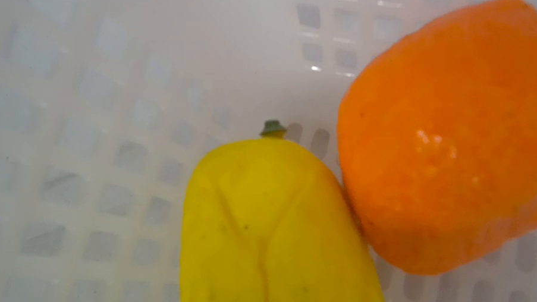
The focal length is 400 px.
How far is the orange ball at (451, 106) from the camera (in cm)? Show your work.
Actual size ≈ 4.5 cm
Opposite edges: (413, 32), (519, 237)
Size in pixels = √((519 − 413)² + (237 − 32)²) = 231 px
Distance from the camera = focal length × actual size ÷ size in pixels = 400 × 4.5 ÷ 231 = 7.8 cm
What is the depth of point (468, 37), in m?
0.076
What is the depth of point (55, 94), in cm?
7.5
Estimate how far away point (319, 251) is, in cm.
7.9
